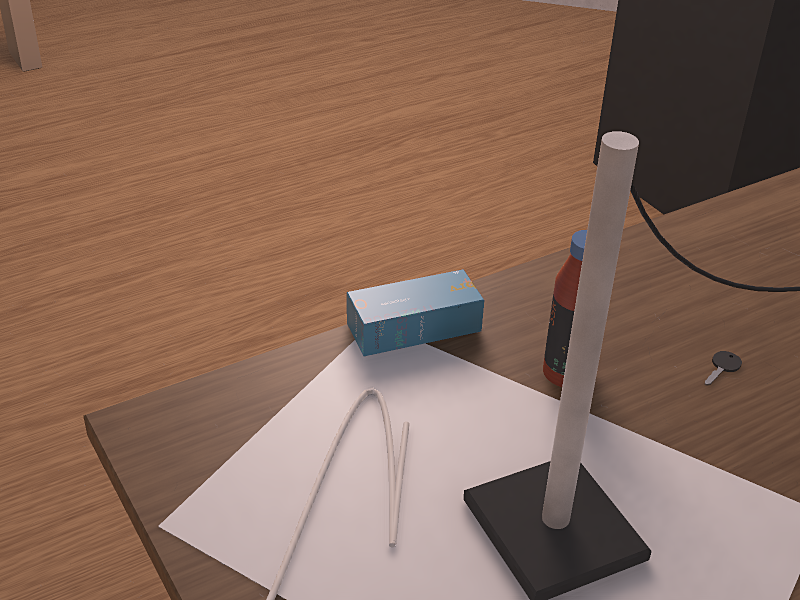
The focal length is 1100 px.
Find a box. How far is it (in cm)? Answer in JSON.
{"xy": [414, 312], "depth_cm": 102.9}
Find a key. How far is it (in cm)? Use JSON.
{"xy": [724, 364], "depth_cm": 104.0}
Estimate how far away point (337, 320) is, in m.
2.477
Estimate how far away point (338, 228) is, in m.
2.766
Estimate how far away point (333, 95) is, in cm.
332.6
